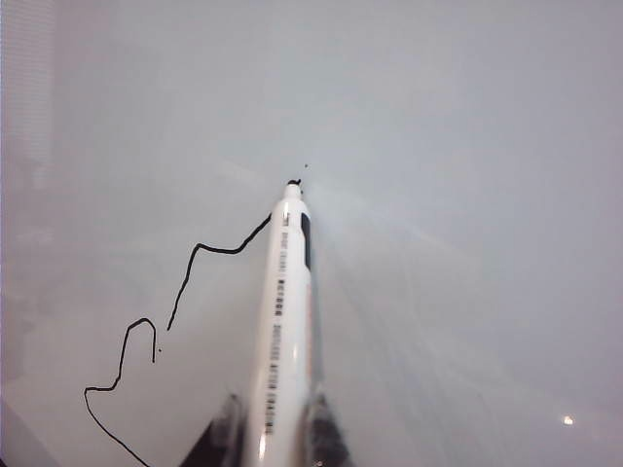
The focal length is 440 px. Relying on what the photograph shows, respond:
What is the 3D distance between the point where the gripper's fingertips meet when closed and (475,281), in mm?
85

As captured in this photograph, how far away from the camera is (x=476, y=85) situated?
142 mm

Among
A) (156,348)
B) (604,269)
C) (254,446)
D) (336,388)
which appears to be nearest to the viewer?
(254,446)

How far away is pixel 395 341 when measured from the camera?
169 mm

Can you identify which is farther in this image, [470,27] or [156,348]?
[156,348]

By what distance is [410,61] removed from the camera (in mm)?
153

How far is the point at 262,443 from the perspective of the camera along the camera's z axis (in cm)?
8.1

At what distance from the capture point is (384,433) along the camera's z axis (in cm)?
17.6

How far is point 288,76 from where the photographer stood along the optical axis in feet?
0.595

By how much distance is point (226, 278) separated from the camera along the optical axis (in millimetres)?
218

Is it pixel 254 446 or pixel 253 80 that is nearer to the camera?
pixel 254 446

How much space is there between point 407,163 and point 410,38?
0.042 meters

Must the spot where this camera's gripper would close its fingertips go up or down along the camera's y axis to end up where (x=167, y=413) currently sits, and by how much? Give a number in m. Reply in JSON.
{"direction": "down", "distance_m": 0.071}

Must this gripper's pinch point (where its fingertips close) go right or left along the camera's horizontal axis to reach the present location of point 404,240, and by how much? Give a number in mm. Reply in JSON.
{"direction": "right", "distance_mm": 41}

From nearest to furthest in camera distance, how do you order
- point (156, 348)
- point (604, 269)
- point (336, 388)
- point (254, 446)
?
point (254, 446), point (604, 269), point (336, 388), point (156, 348)

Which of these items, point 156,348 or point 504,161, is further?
point 156,348

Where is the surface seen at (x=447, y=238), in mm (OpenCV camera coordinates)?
(45, 2, 153)

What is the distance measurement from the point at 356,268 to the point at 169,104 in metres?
0.129

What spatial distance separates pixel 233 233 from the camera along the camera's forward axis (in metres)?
0.211

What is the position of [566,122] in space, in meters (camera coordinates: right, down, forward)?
(0.072, -0.032, 0.130)

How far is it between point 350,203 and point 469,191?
45mm

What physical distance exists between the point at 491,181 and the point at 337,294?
0.074m

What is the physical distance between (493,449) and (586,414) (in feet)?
0.110

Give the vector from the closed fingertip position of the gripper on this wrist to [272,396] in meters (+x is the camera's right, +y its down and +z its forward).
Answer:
(-0.001, 0.000, 0.005)

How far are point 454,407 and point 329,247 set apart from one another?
75mm

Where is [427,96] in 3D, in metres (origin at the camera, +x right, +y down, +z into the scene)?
(0.038, -0.046, 0.151)

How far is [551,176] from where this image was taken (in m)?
0.133
